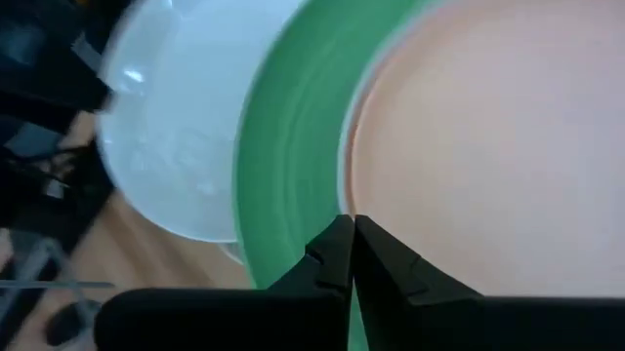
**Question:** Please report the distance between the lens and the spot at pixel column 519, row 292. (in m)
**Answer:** 0.170 m from the camera.

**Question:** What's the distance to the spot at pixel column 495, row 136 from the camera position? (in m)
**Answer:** 0.180 m, roughly.

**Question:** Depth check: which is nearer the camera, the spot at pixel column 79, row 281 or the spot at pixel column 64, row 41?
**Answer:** Closer: the spot at pixel column 64, row 41

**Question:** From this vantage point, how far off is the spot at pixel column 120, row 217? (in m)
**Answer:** Around 0.352 m.

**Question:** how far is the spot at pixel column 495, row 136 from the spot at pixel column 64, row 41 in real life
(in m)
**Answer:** roughly 0.213 m

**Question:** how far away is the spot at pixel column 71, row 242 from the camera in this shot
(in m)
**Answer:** Depth: 0.371 m.

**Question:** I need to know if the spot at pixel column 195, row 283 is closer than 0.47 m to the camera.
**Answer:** Yes

